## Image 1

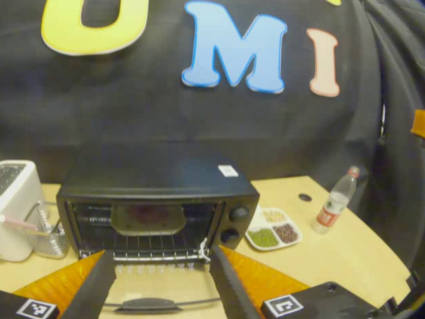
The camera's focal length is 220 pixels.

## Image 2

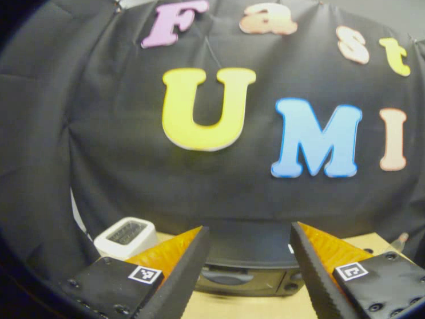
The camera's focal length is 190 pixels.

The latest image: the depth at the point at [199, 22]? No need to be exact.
Looks like 0.59 metres.

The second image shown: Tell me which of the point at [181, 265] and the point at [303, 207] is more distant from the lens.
The point at [303, 207] is farther.

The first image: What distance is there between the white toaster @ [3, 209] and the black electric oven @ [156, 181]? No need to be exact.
Around 0.30 metres.

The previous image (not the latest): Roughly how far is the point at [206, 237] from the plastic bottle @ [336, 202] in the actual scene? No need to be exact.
Roughly 0.37 metres.

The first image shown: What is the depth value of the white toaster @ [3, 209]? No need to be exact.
About 0.24 metres.

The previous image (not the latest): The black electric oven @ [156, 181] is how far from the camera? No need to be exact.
Roughly 0.37 metres from the viewpoint.

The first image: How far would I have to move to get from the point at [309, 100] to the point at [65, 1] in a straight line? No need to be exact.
Looks like 0.89 metres.

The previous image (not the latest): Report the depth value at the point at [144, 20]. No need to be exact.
That's 0.46 metres.

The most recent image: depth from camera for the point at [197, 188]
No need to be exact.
I'd estimate 0.71 metres.

